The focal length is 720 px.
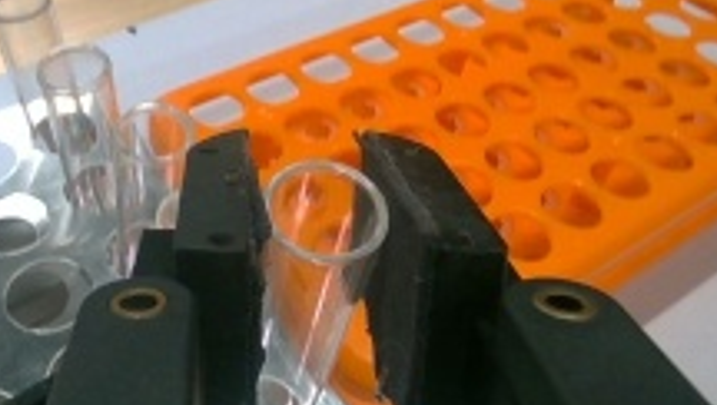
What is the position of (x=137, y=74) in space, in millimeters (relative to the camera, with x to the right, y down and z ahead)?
(-99, -58, 311)

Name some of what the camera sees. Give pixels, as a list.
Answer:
- clear test tube [317,283]

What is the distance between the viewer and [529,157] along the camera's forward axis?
239mm

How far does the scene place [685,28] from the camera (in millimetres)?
309

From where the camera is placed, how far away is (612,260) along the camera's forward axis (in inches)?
8.66

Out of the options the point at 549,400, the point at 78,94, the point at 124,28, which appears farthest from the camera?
the point at 124,28

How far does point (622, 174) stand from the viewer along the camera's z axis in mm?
242

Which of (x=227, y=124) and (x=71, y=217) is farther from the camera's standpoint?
(x=227, y=124)

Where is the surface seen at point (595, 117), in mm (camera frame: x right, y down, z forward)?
(78, -29, 259)

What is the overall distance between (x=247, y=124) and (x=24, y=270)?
0.096m

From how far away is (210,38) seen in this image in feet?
1.111

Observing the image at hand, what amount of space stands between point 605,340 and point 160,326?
4.2 cm

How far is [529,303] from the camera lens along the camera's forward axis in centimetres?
7.8

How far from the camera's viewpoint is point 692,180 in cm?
24.1

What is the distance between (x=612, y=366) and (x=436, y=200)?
0.029 metres

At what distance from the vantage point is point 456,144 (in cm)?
23.5

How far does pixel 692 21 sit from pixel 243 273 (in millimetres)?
277

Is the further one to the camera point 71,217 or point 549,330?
point 71,217
